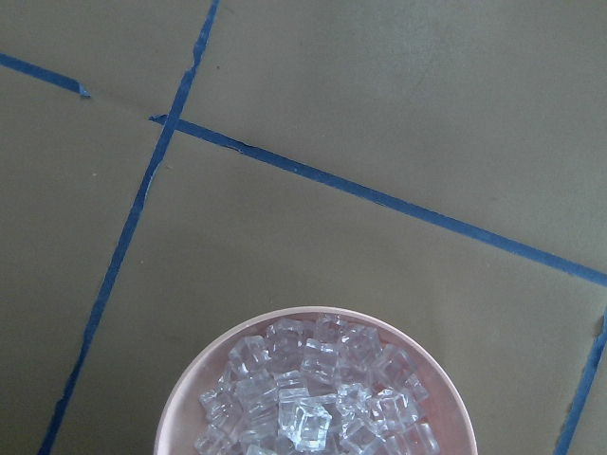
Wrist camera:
pixel (394, 382)-pixel (226, 117) closer to camera ... Pixel (394, 382).
camera range to pixel (55, 279) ... 376 mm.
pixel (277, 97) to pixel (301, 351) depth separation ... 58 mm.
pixel (386, 102) z-depth ... 374 mm.
line length pixel (386, 102) to pixel (226, 117) ... 137 mm.
pixel (445, 58) observed depth ... 374 mm.
